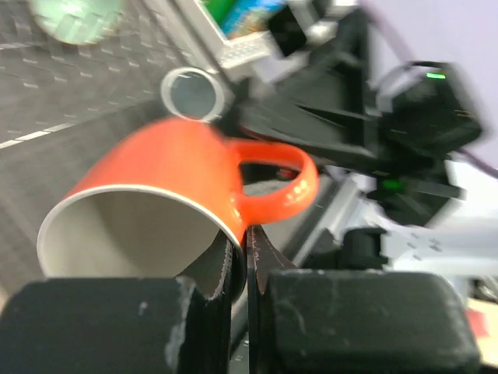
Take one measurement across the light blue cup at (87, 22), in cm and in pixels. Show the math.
True size ≈ 10.1 cm
Edge pixels: (36, 22), (118, 22)
Apparent size = 118 − 36 = 82 px
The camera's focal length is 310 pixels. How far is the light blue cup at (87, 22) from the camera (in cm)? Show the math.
Distance from the camera = focal length × true size / apparent size = 310 × 10.1 / 82 = 38.2 cm
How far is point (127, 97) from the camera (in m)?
0.45
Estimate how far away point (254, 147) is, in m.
0.16
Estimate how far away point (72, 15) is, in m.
0.38
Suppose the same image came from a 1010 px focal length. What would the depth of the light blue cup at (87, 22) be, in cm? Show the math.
Distance from the camera = focal length × true size / apparent size = 1010 × 10.1 / 82 = 124.4 cm
